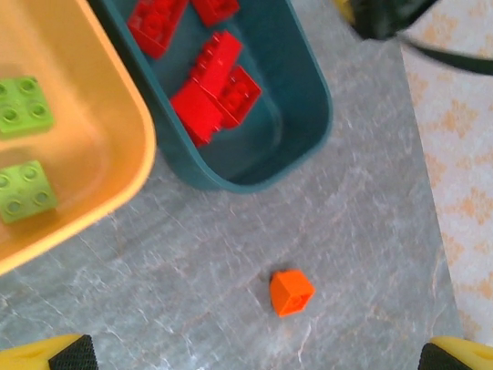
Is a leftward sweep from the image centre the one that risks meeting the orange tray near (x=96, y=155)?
Yes
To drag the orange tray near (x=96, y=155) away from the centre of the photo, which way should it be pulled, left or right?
Left
